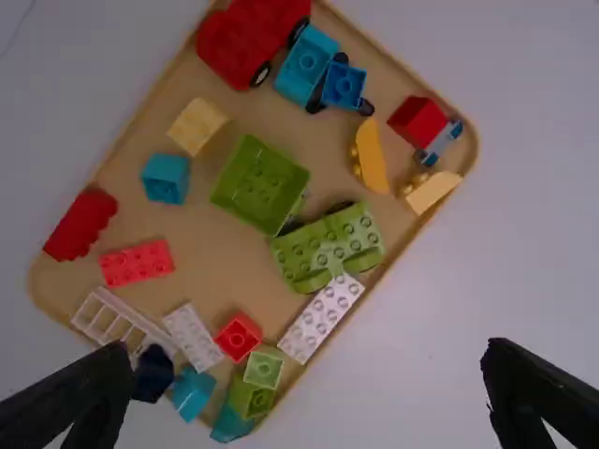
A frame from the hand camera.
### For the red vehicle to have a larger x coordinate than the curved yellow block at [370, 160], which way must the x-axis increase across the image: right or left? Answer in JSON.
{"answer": "left"}

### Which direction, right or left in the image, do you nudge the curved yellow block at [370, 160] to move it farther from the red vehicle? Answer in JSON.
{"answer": "right"}

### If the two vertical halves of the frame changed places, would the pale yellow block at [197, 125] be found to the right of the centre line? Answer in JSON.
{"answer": "yes"}

